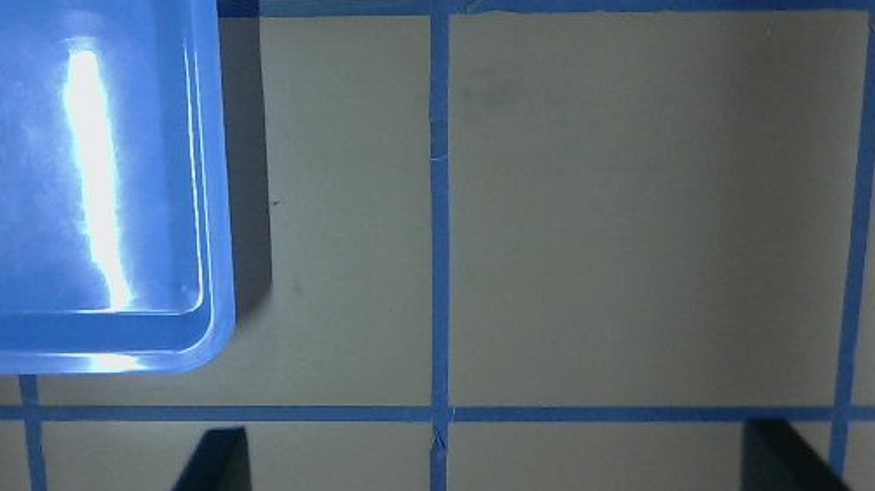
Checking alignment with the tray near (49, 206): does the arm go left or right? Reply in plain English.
To reach the tray, the hand has to go left.
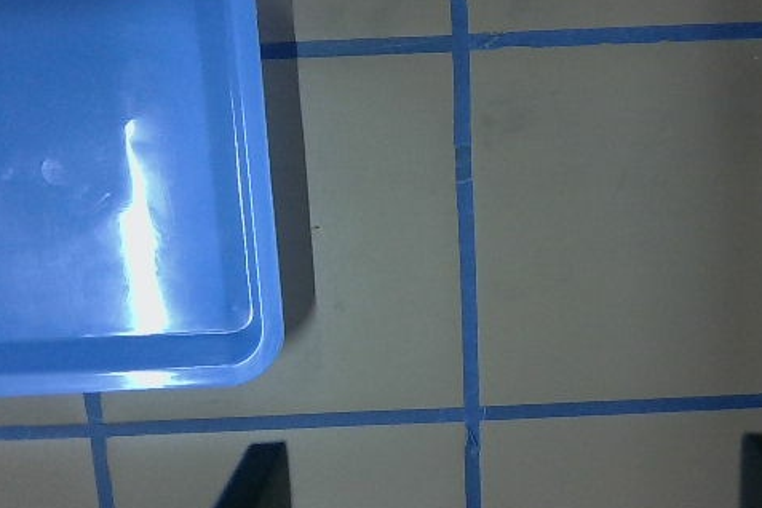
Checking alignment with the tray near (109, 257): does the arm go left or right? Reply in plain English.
To reach the tray, the hand has to go left.
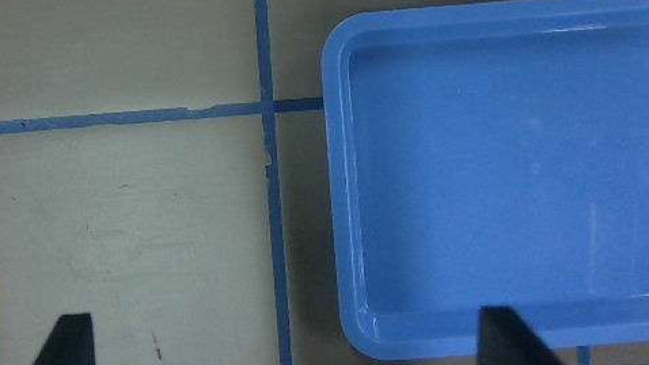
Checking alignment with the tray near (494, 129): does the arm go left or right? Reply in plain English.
To reach the tray, the hand has to go right.
